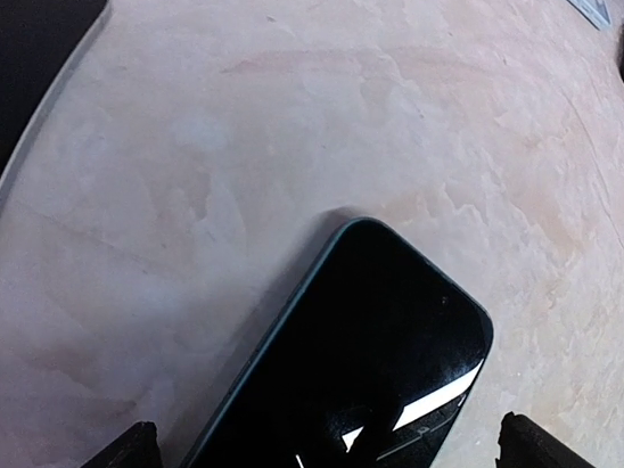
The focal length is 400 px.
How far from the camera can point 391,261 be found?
124 mm

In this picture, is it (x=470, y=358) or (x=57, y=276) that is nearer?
(x=57, y=276)

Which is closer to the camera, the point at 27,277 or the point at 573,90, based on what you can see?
the point at 27,277

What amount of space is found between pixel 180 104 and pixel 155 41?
0.026m

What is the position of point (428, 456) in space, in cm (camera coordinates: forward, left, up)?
(11.5, -3.8, -7.3)

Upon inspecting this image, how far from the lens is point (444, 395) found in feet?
0.397

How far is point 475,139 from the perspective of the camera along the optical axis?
160 mm

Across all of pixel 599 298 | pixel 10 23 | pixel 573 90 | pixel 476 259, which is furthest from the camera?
pixel 573 90

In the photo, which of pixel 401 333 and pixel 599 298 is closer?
pixel 401 333

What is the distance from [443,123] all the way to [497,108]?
40 millimetres

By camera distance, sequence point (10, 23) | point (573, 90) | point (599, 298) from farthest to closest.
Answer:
point (573, 90)
point (599, 298)
point (10, 23)

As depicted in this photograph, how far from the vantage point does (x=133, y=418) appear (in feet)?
0.314

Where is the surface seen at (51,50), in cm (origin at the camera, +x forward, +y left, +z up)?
(9.5, 7.9, 5.6)

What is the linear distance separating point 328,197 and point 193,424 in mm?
81

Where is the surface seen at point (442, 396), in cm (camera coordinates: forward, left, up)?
(12.1, -4.3, -5.4)

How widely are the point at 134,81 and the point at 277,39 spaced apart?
0.053 meters

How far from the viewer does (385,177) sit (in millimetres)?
139

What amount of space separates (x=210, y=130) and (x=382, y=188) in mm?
61

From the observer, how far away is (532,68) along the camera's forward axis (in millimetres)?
192

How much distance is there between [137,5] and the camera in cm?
11.6

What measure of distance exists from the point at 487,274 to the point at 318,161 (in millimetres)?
81

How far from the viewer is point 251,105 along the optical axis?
0.125 m

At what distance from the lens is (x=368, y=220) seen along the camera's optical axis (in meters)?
0.126
